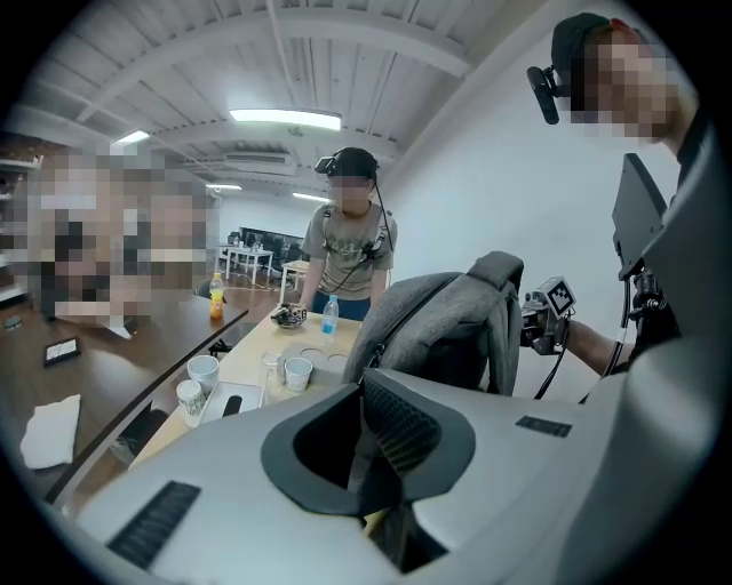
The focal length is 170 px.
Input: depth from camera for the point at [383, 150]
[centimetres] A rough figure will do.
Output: Its depth is about 229 cm.
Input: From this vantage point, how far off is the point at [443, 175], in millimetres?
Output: 1302 mm.
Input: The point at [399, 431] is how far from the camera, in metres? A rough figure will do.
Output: About 0.07 m.
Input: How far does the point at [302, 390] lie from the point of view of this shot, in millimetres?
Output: Its depth is about 425 mm.
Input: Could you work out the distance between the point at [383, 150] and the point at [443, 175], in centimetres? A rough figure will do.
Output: I'd say 157 cm.
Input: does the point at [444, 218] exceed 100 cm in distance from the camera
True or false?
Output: true
